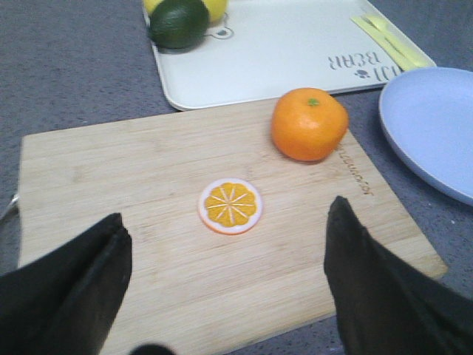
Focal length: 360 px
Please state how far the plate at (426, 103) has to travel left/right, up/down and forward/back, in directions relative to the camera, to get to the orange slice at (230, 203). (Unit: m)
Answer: 0.244 to the left, 0.109 down, 0.142 back
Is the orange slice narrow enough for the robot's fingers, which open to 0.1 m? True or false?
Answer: true
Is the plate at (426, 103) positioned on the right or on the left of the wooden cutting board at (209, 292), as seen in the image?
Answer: right
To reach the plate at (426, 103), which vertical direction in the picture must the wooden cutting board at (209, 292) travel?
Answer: up
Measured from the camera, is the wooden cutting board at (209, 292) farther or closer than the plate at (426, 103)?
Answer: closer
